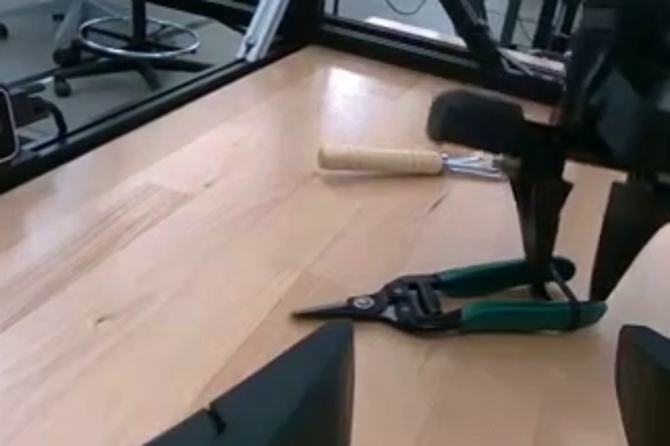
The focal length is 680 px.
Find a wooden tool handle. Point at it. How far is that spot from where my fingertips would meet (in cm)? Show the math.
Where the fingertips would meet: at (495, 353), depth ≈ 10.9 cm
Wooden tool handle: at (339, 158), depth ≈ 47.1 cm
Ahead = object depth − fingertip depth = 47.1 − 10.9 = 36.2 cm
Right of the fingertips ≈ -7.4 cm
Down from the fingertips ≈ -7.5 cm
Total distance = √(ahead² + right² + down²) = √(36.2² + (-7.4)² + (-7.5)²) = 37.7 cm
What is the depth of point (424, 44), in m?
0.76
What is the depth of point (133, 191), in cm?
41.7
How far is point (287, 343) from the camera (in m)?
0.32
